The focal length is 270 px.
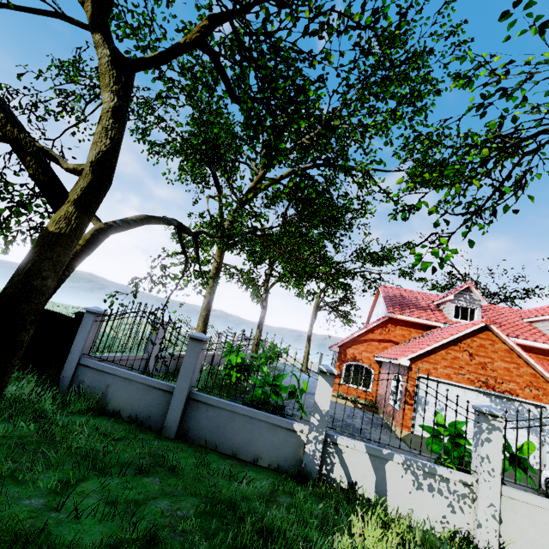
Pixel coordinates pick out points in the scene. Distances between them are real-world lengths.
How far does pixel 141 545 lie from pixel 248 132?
4.88 meters

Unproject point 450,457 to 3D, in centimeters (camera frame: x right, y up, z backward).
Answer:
(391, -406, -608)

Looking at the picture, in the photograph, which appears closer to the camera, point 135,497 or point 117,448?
point 135,497

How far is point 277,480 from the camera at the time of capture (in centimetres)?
546

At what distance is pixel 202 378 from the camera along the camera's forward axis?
12180 mm

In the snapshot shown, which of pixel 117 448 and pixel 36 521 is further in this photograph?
pixel 117 448

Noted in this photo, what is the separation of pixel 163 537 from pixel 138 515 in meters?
0.50

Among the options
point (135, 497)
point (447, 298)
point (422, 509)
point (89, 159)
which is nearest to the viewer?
point (89, 159)

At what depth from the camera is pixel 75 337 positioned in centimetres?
766

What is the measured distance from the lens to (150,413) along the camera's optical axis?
266 inches

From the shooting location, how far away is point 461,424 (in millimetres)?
7164

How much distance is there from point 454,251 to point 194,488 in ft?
17.7

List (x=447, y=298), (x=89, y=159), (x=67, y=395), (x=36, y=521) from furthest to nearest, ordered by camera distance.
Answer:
(x=447, y=298), (x=67, y=395), (x=36, y=521), (x=89, y=159)

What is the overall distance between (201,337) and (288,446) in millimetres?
3186

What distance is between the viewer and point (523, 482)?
1007 cm

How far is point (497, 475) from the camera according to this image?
521 centimetres

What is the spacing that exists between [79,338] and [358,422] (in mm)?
12274

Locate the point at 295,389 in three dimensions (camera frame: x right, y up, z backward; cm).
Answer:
(53, -290, -691)

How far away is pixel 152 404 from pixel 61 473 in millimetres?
2708

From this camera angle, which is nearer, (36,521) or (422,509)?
(36,521)

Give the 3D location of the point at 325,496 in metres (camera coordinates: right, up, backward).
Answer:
(0.94, -4.09, -5.06)

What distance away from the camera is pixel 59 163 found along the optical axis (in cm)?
241

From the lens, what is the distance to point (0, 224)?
121 inches
